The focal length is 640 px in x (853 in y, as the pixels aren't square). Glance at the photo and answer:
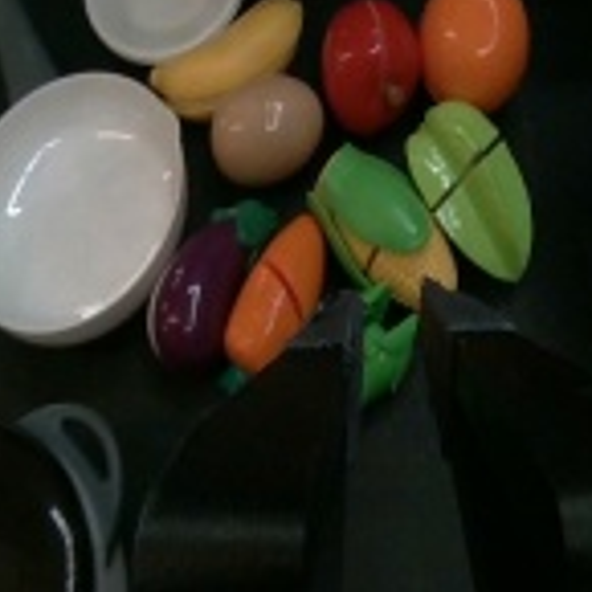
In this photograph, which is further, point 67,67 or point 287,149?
point 67,67

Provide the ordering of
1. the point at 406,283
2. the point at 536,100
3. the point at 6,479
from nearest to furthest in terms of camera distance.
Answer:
1. the point at 6,479
2. the point at 406,283
3. the point at 536,100

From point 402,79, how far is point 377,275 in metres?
0.077

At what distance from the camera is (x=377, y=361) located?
0.288 metres

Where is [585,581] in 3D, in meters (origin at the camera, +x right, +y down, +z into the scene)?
(0.032, 0.024, 0.069)

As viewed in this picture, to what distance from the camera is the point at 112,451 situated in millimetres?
270

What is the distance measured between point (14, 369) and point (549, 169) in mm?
281

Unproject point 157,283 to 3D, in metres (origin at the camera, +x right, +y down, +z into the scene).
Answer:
(-0.065, -0.005, 0.311)

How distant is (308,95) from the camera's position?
323mm

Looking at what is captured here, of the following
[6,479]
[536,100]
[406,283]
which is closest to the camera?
[6,479]

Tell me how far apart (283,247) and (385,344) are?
59 mm

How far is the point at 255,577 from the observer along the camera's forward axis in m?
0.072

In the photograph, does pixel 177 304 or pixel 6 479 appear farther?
pixel 177 304

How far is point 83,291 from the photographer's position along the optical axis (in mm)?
317

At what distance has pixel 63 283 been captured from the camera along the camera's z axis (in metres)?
0.321

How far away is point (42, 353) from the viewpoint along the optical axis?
12.99 inches

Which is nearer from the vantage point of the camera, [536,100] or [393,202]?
[393,202]

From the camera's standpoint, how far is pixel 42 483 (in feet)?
0.825

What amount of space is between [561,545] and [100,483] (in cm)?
22.9

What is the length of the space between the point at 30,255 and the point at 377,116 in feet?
0.588

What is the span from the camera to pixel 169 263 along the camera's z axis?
0.313m

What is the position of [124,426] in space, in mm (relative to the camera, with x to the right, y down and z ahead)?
(-80, 45, 314)

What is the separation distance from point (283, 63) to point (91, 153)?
0.350 ft
